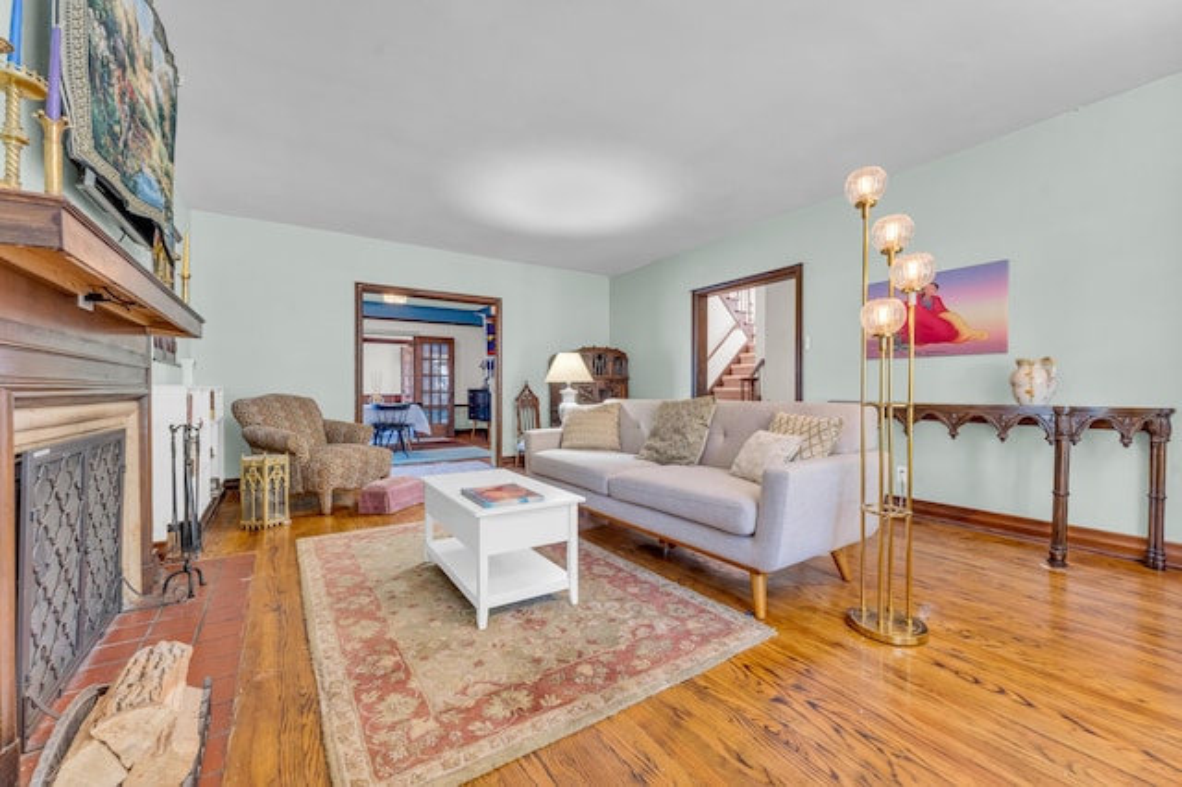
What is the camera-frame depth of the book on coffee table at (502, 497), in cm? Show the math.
Opposite edges: (460, 490), (543, 498)
Physical size across the line of sight ≈ 35.5 cm
Apparent size = √((543 - 460)² + (498 - 490)²) = 83 px
Focal length ≈ 490 px
Depth = focal length · physical size / apparent size = 490 · 35.5 / 83 = 209.6 cm
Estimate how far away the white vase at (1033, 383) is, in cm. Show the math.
Opposite edges: (1033, 358), (1033, 405)
Physical size across the line of sight ≈ 27.3 cm
Apparent size = 405 - 358 = 47 px
Depth = focal length · physical size / apparent size = 490 · 27.3 / 47 = 284.6 cm
